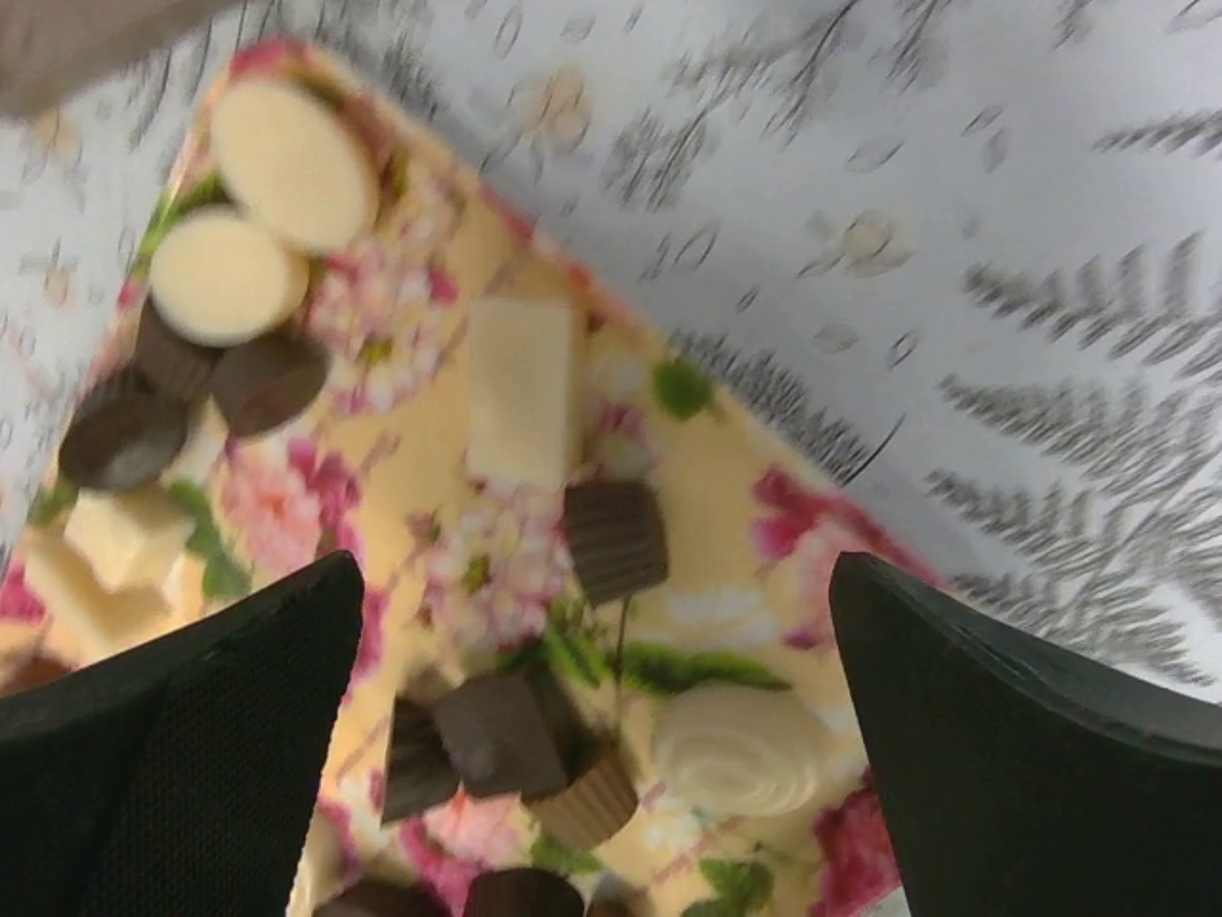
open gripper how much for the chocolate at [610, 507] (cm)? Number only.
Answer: 1.9
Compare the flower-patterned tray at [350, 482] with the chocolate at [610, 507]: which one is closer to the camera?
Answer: chocolate
